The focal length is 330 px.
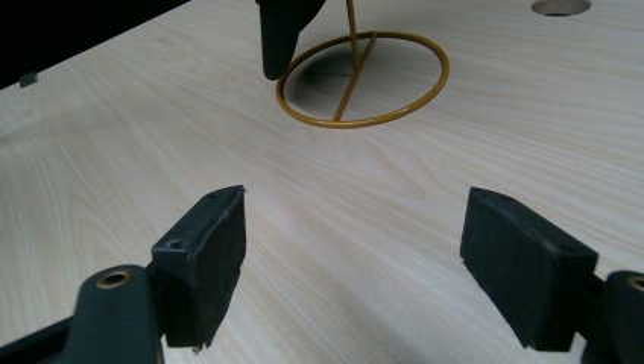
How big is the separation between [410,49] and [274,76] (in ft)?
0.488

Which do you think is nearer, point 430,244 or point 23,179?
point 430,244

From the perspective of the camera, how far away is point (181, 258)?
0.064 metres

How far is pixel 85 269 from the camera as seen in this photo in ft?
0.713

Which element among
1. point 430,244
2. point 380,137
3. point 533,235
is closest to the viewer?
point 533,235

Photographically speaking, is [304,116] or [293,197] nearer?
[293,197]

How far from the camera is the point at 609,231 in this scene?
16.6 cm

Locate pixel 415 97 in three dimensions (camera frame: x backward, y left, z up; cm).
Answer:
(-27.0, -7.7, 6.9)

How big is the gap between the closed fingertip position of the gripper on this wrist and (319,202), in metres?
0.106

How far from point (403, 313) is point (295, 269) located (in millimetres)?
63

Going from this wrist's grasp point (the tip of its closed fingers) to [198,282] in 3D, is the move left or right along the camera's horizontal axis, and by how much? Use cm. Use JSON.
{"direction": "left", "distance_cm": 3.4}

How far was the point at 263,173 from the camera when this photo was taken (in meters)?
0.246

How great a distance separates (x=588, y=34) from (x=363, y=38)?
0.201 metres

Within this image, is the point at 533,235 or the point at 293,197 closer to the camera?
the point at 533,235

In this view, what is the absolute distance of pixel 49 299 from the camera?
20.6 centimetres

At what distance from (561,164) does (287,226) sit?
0.565 feet

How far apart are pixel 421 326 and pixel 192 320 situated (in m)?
0.120

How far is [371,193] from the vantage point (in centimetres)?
21.3

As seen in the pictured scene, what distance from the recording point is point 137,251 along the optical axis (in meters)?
0.220

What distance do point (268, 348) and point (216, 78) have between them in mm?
300

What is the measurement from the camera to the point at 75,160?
311mm

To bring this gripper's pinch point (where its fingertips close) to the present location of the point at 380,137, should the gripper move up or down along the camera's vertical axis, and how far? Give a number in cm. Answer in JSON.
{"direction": "up", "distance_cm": 4.0}

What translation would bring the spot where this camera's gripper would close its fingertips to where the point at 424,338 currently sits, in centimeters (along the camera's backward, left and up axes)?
(-3.8, -3.8, -6.5)

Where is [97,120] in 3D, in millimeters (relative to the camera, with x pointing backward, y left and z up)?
(-357, 243, 67)

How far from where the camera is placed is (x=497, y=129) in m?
0.230

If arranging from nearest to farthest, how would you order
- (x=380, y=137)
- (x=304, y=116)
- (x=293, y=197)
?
(x=293, y=197)
(x=380, y=137)
(x=304, y=116)

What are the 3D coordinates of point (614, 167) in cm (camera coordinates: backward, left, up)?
(-19.1, -17.1, 0.8)
